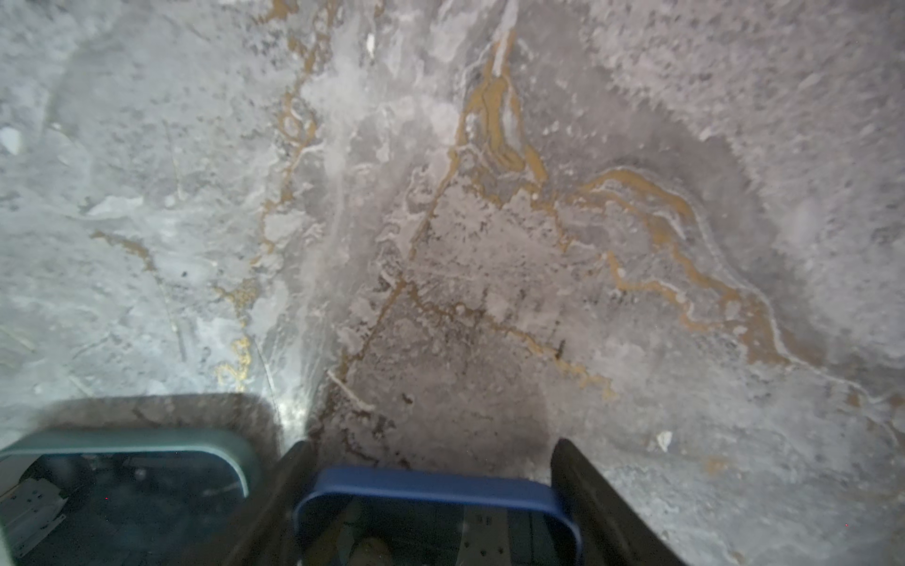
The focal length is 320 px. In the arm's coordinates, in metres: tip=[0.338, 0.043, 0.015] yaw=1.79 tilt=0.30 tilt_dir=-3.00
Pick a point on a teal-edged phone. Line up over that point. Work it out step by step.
Teal-edged phone: at (122, 484)
Spot straight below the gripper: (426, 447)
Error right in the picture ≈ -0.083 m
Error up in the picture ≈ -0.001 m
Picture right, in the arm's axes = (cos(yaw), sin(yaw)) = (cos(1.79), sin(1.79)) = (-0.217, 0.976)
Picture up, in the arm's axes = (-sin(yaw), cos(yaw)) = (-0.976, -0.217)
Move = error right × picture right + error up × picture up = -0.083 × (-0.217, 0.976) + (-0.001) × (-0.976, -0.217) = (0.019, -0.081) m
New position = tip + move = (0.338, 0.043) + (0.019, -0.081) = (0.357, -0.038) m
Distance to move = √(0.019² + (-0.081)²) = 0.083 m
Lined up to begin with (within 0.02 m)? 0.083 ≥ 0.02, so no
